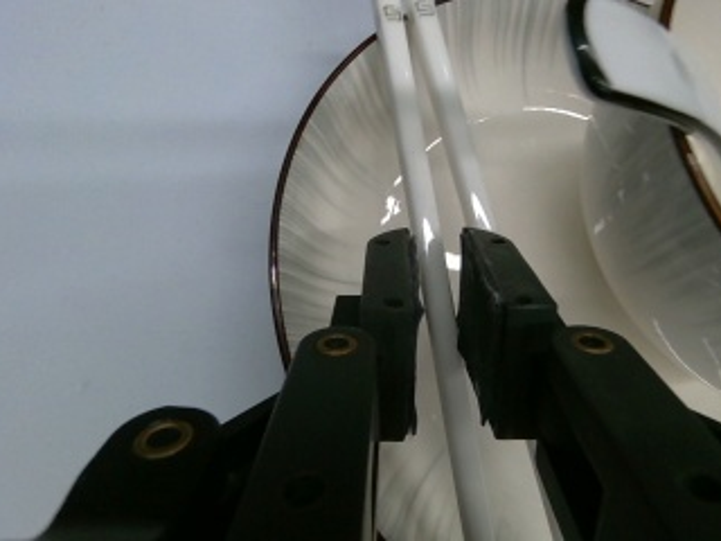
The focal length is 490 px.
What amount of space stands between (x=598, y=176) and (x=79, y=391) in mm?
130

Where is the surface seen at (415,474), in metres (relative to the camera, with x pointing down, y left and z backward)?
(0.048, -0.013, -0.115)

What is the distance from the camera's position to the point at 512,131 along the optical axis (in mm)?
155

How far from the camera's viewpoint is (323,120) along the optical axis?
12.3cm

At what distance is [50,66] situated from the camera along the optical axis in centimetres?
15.0

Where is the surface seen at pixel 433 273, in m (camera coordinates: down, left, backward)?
(0.001, -0.015, -0.097)

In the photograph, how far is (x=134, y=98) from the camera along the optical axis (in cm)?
15.1

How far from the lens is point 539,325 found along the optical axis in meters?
0.073

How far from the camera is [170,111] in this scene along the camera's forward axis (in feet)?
0.496

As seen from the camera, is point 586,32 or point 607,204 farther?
point 607,204

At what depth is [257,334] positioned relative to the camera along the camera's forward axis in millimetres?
132

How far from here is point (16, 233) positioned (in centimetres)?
13.2

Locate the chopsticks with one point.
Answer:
(411, 102)

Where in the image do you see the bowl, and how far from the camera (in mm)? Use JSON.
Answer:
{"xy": [717, 271], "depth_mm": 76}

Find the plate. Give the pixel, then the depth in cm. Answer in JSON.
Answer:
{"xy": [325, 215], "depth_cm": 12.4}

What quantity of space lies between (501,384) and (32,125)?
0.472 ft

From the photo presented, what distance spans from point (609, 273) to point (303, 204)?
0.073 meters

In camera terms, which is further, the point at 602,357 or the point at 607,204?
the point at 607,204

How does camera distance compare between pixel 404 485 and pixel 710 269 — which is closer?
pixel 710 269

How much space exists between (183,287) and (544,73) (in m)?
0.130
